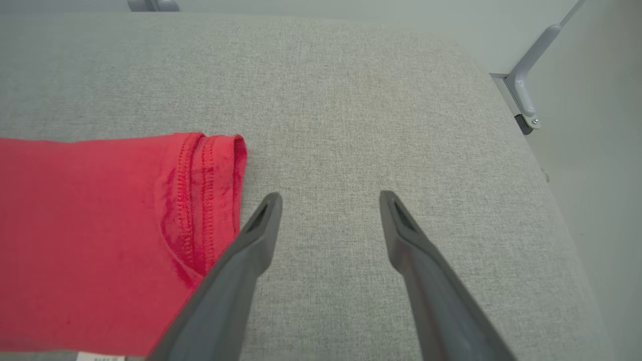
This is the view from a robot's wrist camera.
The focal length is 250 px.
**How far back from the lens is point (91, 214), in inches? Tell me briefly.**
In camera coordinates, point (91, 214) has a depth of 5.4 in.

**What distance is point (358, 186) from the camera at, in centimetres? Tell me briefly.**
Point (358, 186) is at a depth of 18.3 cm.

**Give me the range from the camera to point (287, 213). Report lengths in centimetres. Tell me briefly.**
The estimated depth of point (287, 213) from the camera is 16.7 cm.

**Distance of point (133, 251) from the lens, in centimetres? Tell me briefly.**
Relative to the camera, point (133, 251) sits at a depth of 13.4 cm.

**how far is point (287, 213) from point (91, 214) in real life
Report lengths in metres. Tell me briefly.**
Point (91, 214) and point (287, 213) are 0.115 m apart.

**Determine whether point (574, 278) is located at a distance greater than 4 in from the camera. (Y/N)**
Y

